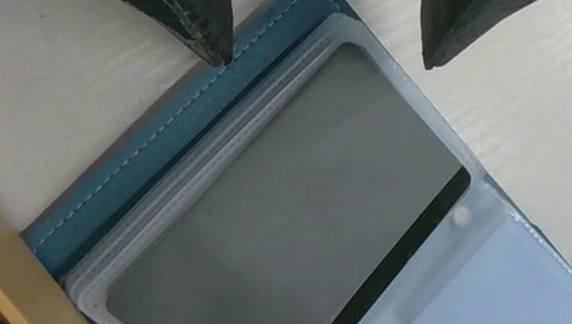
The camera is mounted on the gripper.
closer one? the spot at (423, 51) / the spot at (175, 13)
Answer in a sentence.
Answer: I'd say the spot at (175, 13).
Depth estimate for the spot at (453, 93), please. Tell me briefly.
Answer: Somewhere near 17.4 centimeters.
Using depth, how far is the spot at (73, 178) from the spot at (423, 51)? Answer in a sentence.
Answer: I get 8.9 centimeters.
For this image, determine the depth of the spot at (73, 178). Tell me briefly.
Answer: Close to 15.0 centimeters.
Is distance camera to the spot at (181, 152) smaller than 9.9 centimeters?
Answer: No.
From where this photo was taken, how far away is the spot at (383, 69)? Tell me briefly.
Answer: About 15.4 centimeters from the camera.
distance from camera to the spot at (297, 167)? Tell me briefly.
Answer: Around 14.9 centimeters.
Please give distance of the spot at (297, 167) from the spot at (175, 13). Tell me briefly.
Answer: Somewhere around 5.6 centimeters.
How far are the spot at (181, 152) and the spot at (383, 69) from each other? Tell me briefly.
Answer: Best guess: 5.5 centimeters.
